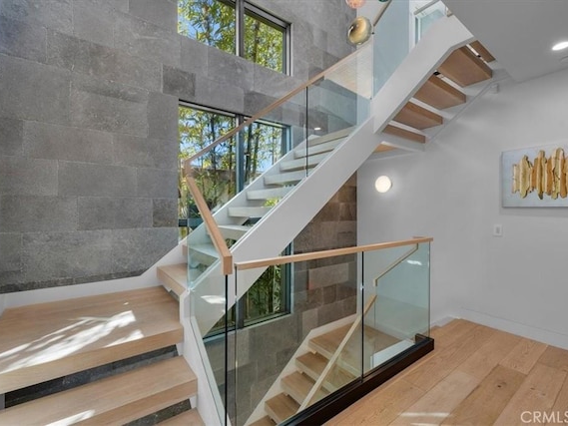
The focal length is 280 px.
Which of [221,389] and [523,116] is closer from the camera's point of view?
[221,389]

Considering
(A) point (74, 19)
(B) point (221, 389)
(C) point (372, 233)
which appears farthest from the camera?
(C) point (372, 233)

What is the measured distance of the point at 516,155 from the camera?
3244 mm

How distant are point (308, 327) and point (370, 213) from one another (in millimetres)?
2860

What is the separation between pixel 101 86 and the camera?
274 centimetres

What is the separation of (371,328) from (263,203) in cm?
156

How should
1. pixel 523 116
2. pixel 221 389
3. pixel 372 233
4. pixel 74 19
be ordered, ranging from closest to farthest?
pixel 221 389
pixel 74 19
pixel 523 116
pixel 372 233

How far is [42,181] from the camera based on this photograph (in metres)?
2.48

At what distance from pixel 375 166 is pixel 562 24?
107 inches

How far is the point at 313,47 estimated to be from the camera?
4491 millimetres

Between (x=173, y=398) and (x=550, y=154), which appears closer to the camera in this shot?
(x=173, y=398)

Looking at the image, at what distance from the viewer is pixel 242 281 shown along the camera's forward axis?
182cm

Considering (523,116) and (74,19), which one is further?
(523,116)

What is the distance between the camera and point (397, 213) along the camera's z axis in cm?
442

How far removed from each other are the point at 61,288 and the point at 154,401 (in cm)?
160

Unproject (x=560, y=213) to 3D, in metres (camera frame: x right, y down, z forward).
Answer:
(2.84, 0.00, 2.99)

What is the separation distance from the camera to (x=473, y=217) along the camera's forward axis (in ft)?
11.9

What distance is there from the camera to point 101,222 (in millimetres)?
2752

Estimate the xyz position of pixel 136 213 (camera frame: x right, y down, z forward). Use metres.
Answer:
(-1.58, 0.01, 2.94)

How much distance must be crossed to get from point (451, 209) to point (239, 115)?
3088mm

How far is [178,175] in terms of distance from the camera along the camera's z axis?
3201mm

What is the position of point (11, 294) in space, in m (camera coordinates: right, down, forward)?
(-2.38, 0.72, 2.37)

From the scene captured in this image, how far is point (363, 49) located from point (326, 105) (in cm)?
94
